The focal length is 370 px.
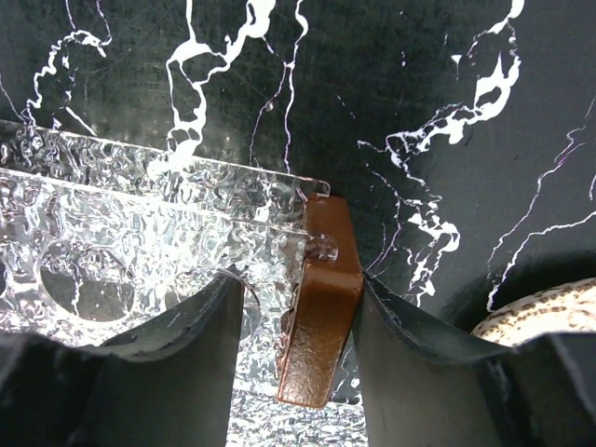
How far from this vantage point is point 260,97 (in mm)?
163

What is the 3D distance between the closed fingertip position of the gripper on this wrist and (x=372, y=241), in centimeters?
5.8

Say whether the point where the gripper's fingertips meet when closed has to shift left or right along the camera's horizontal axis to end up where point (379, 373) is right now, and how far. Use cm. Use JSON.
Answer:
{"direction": "right", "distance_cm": 2.1}

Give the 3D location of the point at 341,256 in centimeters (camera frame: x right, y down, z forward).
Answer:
(1.4, 1.0, 12.8)

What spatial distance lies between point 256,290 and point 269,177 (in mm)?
68

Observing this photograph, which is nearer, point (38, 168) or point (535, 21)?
point (535, 21)

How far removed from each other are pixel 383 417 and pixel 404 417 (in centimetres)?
1.8

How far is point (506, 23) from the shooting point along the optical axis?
14.8 cm

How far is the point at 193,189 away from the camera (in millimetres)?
182

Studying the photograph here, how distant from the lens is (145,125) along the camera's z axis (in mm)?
170

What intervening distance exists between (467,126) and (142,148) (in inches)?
5.99

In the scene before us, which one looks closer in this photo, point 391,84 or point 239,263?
point 239,263

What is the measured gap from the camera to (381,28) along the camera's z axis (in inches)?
5.93

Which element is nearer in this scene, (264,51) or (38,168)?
(264,51)

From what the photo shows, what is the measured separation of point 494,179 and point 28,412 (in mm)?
189

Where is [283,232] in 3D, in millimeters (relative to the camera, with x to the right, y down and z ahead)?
(-6, 2, 121)

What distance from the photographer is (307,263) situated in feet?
0.392

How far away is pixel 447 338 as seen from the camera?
0.074 m

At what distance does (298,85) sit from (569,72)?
0.117 m

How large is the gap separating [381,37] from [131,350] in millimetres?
148

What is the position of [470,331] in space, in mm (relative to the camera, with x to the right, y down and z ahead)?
(99, 61, 213)

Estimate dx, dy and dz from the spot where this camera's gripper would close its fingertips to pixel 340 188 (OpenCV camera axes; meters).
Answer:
(0.021, -0.038, 0.031)

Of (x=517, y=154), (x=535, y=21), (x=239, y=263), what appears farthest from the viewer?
(x=517, y=154)

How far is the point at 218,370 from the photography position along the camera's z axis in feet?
0.329

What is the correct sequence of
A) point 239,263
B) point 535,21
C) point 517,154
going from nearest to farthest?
point 239,263, point 535,21, point 517,154

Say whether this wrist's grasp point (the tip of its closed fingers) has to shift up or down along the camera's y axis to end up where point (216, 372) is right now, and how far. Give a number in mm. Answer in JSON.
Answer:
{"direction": "down", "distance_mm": 20}

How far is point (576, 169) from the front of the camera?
172 millimetres
